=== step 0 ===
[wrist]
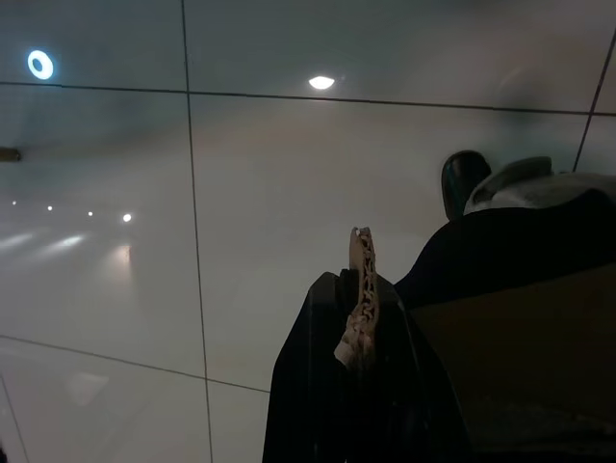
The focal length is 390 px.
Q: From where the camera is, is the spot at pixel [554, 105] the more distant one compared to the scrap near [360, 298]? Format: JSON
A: {"result": true}
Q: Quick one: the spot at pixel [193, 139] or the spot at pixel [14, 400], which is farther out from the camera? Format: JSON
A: {"result": "spot at pixel [14, 400]"}
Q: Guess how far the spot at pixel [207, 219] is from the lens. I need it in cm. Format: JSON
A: {"result_cm": 70.9}
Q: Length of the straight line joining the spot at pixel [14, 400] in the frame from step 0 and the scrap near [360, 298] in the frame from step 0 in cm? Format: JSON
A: {"result_cm": 125.5}
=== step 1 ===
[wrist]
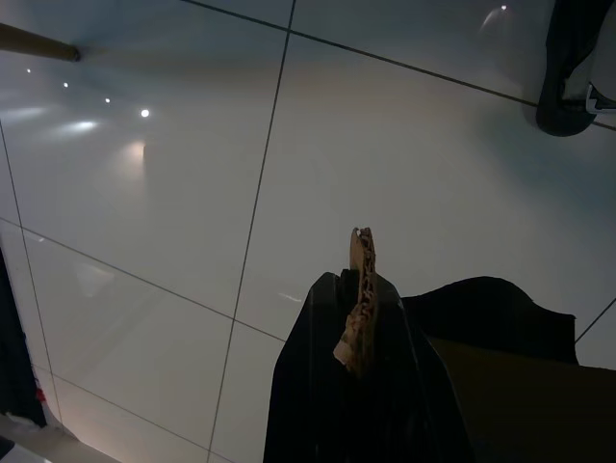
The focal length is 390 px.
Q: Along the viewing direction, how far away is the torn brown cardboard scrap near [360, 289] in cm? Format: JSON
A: {"result_cm": 8.2}
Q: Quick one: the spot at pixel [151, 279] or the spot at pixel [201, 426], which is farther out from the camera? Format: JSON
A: {"result": "spot at pixel [201, 426]"}
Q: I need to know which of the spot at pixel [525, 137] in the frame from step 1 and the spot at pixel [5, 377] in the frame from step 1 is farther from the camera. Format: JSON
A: {"result": "spot at pixel [5, 377] in the frame from step 1"}
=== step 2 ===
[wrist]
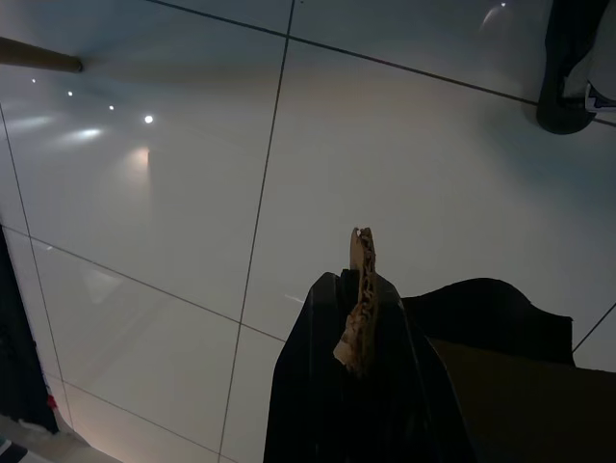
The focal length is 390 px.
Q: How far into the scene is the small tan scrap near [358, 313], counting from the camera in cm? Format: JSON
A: {"result_cm": 7.6}
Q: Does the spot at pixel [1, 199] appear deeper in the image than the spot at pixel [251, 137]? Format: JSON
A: {"result": true}
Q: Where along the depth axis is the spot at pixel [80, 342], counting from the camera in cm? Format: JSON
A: {"result_cm": 102.9}
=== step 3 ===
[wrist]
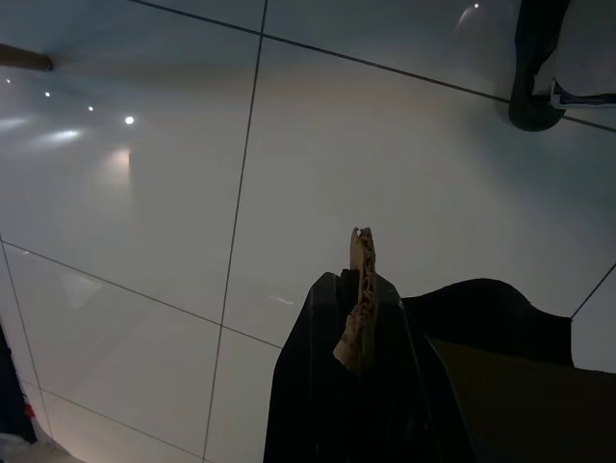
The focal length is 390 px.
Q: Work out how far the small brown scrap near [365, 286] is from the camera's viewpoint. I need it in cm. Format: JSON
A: {"result_cm": 8.1}
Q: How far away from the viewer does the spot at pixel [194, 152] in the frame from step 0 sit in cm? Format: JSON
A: {"result_cm": 66.8}
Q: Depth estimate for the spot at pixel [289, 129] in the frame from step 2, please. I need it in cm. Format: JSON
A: {"result_cm": 61.7}
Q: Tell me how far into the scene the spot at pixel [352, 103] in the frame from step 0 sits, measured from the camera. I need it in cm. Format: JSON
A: {"result_cm": 57.7}
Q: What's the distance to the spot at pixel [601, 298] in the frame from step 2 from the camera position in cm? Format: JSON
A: {"result_cm": 57.5}
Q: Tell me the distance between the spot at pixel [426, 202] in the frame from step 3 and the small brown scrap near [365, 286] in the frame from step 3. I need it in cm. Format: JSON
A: {"result_cm": 53.1}
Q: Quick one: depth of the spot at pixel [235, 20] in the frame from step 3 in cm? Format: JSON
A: {"result_cm": 55.3}
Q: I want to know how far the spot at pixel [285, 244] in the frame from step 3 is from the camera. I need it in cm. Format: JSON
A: {"result_cm": 69.7}
